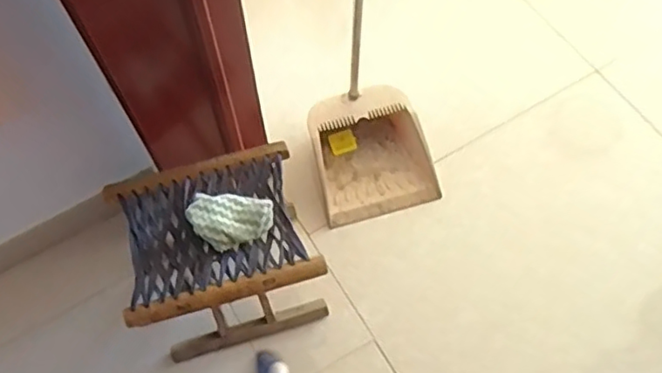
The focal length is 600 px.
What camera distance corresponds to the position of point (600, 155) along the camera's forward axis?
146.1 centimetres

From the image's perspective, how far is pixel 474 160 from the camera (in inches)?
55.97

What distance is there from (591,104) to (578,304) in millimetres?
504

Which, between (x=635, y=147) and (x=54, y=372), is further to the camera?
(x=635, y=147)

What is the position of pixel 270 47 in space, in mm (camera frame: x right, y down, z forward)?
(-166, -381, 1641)

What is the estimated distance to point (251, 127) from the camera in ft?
3.597

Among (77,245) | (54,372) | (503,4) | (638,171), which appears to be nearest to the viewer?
(54,372)

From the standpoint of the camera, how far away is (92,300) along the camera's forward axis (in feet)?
4.039

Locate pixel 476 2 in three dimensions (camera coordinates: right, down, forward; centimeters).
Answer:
(38.1, -48.4, 160.7)

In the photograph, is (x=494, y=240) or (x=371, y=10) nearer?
(x=494, y=240)

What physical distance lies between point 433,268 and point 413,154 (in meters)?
0.266

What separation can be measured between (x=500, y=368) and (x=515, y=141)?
0.545m

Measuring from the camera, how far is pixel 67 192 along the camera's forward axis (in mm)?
1225

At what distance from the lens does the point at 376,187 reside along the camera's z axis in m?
1.357

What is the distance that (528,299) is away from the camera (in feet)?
4.043

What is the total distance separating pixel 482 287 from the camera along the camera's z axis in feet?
4.130

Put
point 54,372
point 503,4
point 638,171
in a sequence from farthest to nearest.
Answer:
point 503,4, point 638,171, point 54,372

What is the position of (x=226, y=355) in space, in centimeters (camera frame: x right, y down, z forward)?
(-21.3, 34.3, 121.4)

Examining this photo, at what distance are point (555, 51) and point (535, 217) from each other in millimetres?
457

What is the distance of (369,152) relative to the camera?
1.399 metres

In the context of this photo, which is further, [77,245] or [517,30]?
[517,30]

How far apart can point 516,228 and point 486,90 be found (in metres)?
0.371

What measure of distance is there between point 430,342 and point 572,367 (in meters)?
0.263
